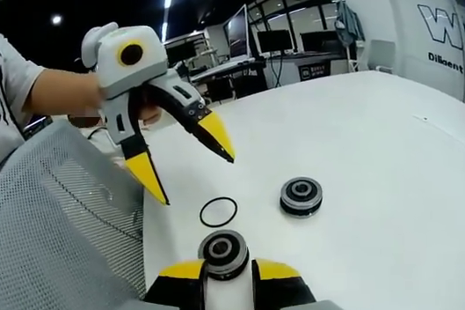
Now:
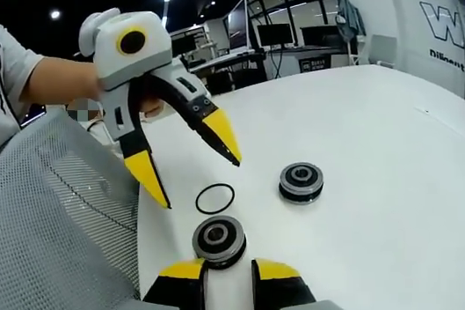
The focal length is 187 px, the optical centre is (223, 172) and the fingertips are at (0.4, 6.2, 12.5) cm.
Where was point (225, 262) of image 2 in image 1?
[229, 274]
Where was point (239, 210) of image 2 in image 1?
[241, 223]
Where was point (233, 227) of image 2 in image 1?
[236, 241]
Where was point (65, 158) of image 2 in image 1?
[69, 168]
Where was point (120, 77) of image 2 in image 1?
[121, 86]
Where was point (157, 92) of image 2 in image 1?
[155, 100]
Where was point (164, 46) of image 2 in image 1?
[160, 57]
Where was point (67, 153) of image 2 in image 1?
[71, 163]
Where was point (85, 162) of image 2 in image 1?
[89, 172]
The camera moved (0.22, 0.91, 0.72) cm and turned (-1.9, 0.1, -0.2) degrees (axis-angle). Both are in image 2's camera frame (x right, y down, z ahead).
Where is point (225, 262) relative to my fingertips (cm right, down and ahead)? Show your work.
In image 1: (229, 274)
Lens distortion: too large to triangulate
Depth ≈ 12.5 cm
Right of the camera ≈ 0.2 cm
Down from the camera ≈ 6.6 cm
Offset = (right, down, depth) − fingertips = (0.2, 6.6, 12.5) − (0.4, 6.2, 12.5) = (-0.2, 0.4, 0.0) cm
If I closed now, would that point be between the fingertips? yes
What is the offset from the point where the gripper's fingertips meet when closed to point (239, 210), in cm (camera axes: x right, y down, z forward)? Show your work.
In image 1: (241, 223)
Lens distortion: small
Corrected for the turn = (241, 223) rotated by (1.9, -0.1, 0.2) degrees = (240, 216)
Parallax in y = 216 − 210 = 6 px, too small to triangulate
Depth ≈ 17.5 cm
Right of the camera = (x − centre x) × depth ÷ focal length = (239 − 223) × 17.5 ÷ 187 = 1.5 cm
Down from the camera = (y − centre y) × depth ÷ focal length = (210 − 172) × 17.5 ÷ 187 = 3.6 cm
Offset = (right, down, depth) − fingertips = (1.5, 3.6, 17.5) − (0.4, 6.2, 12.5) = (1.1, -2.6, 5.0) cm
If I closed now, would that point be between the fingertips? no
